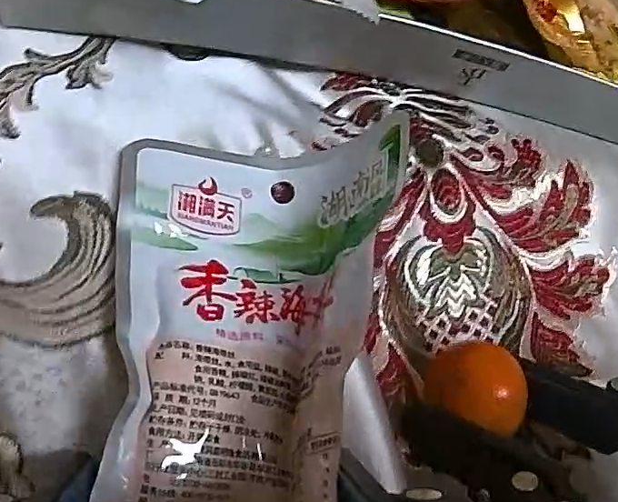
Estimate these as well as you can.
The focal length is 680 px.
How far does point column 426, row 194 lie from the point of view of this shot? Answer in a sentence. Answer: I'd estimate 0.238 m.
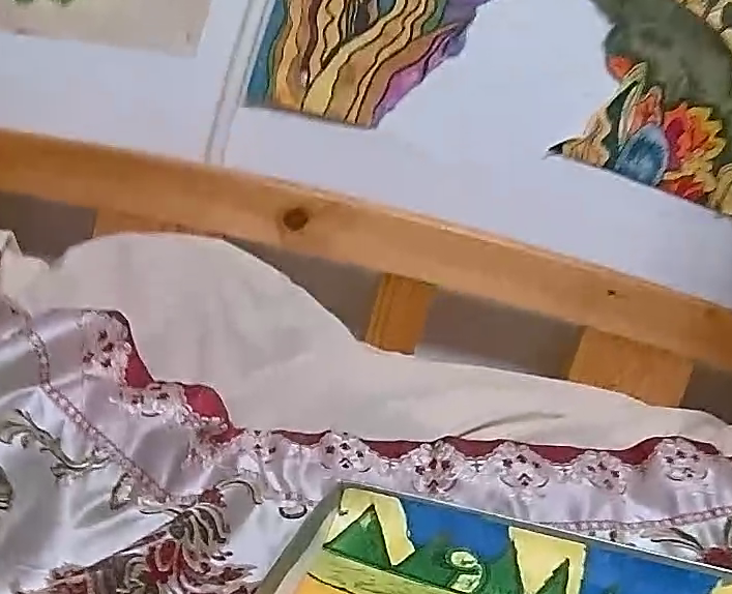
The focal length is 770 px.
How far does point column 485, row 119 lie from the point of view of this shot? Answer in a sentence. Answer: I'd estimate 0.700 m.
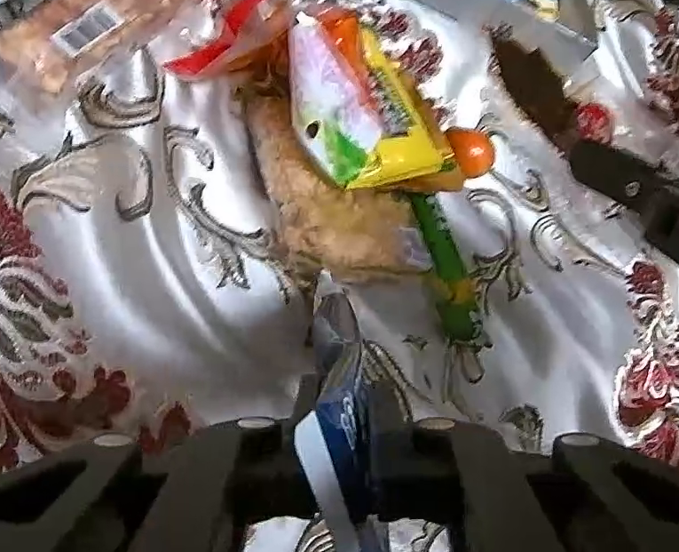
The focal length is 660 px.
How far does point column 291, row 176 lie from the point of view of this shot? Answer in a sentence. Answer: I'd estimate 0.277 m.
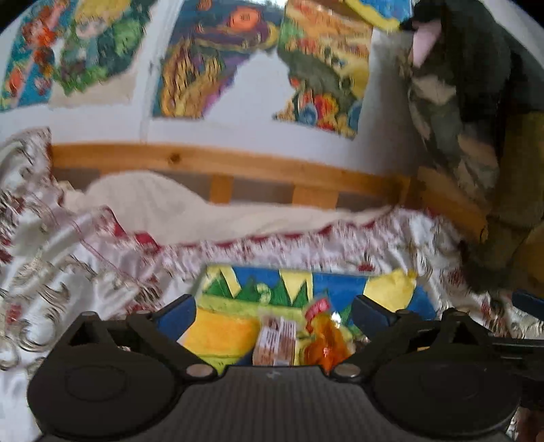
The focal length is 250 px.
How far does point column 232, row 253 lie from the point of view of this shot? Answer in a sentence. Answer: I'd estimate 0.449 m.
